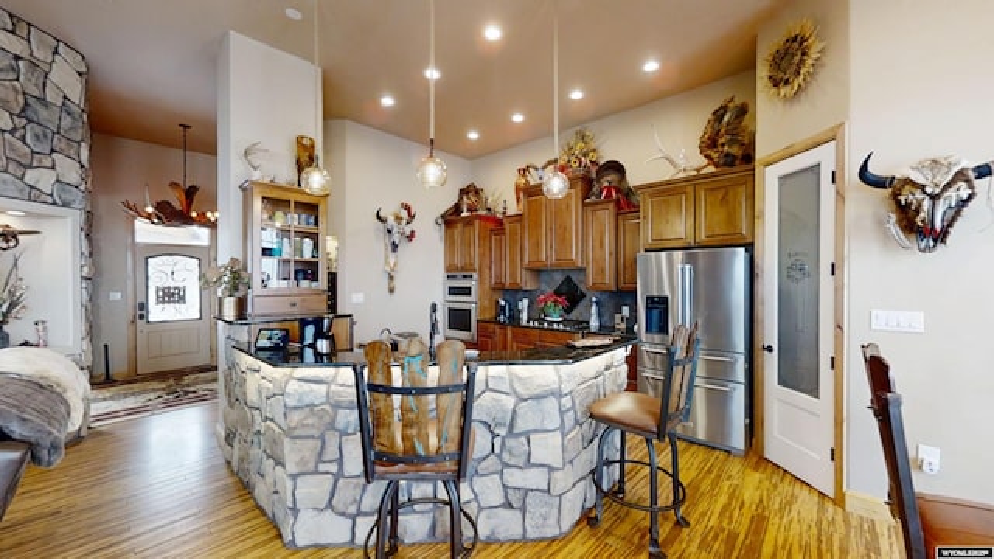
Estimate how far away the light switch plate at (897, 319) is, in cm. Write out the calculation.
Opposite edges: (869, 320), (925, 322)
Real span: about 33.1 cm
Apparent span = sqrt((925 - 869)^2 + (322 - 320)^2) = 56 px
Focal length: about 410 px
Distance = focal length * real span / apparent span = 410 * 33.1 / 56 = 242.3 cm
